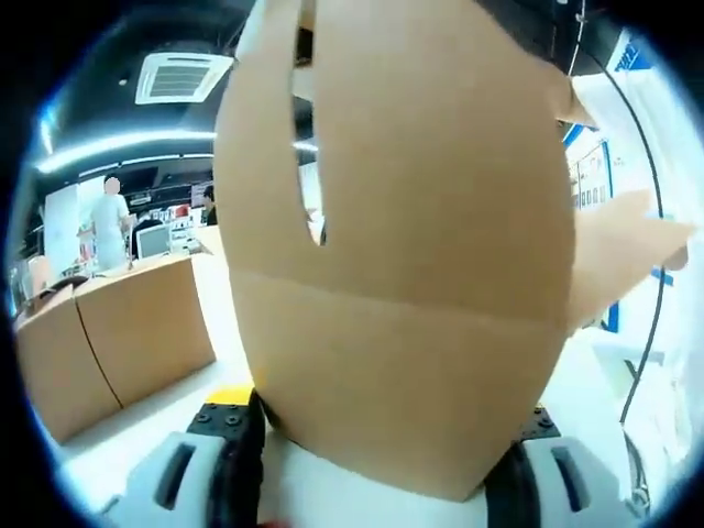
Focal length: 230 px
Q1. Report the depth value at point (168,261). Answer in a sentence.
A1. In camera coordinates, point (168,261) has a depth of 11.6cm.

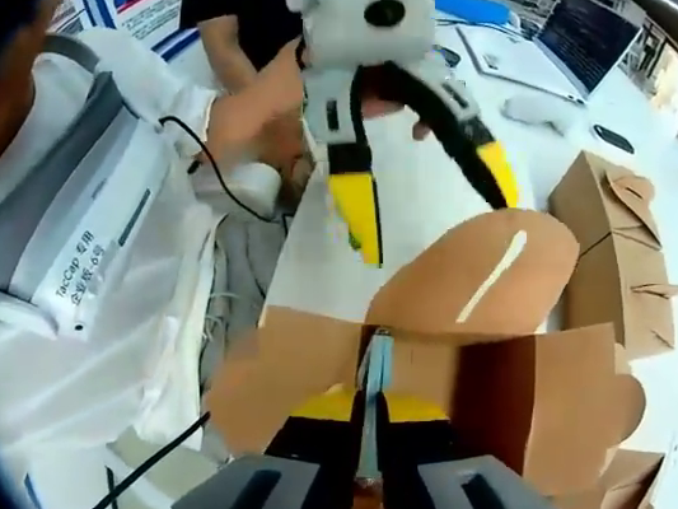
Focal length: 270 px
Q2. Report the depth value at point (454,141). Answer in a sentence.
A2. In camera coordinates, point (454,141) has a depth of 13.8cm.

